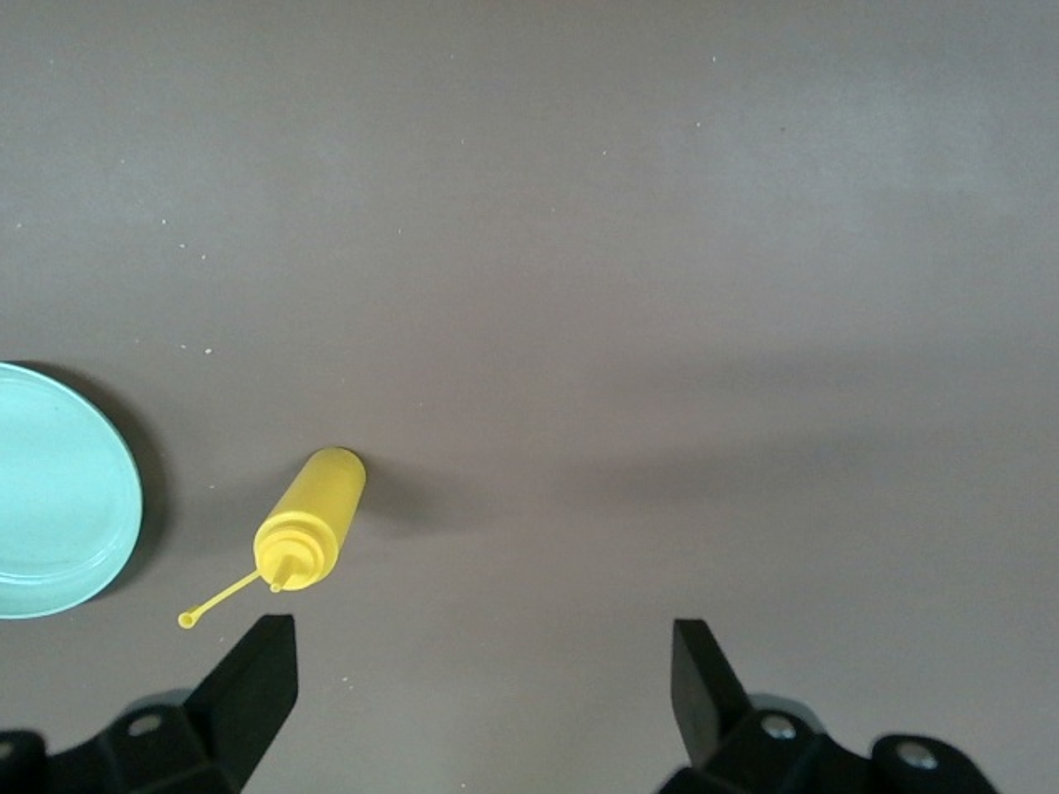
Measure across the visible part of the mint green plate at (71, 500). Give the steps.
Actual span: about 16.8 cm
Opposite edges: (71, 391), (71, 606)
Span in the image = 606 - 391 = 215 px
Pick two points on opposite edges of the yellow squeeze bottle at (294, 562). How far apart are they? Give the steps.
Actual span: about 4.5 cm
Opposite edges: (257, 531), (317, 581)
Span in the image = sqrt((317 - 257)^2 + (581 - 531)^2) = 78 px
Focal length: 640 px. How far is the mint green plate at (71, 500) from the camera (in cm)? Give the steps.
Distance = focal length * actual span / span in the image = 640 * 16.8 / 215 = 50.0 cm
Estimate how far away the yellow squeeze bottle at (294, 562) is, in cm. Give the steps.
Distance = focal length * actual span / span in the image = 640 * 4.5 / 78 = 36.9 cm
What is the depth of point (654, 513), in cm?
53.4
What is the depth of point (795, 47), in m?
0.464
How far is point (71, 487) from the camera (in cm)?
48.5
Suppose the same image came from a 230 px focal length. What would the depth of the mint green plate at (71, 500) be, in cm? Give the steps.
Distance = focal length * actual span / span in the image = 230 * 16.8 / 215 = 18.0 cm
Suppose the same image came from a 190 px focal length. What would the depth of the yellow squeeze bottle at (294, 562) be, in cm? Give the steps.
Distance = focal length * actual span / span in the image = 190 * 4.5 / 78 = 11.0 cm
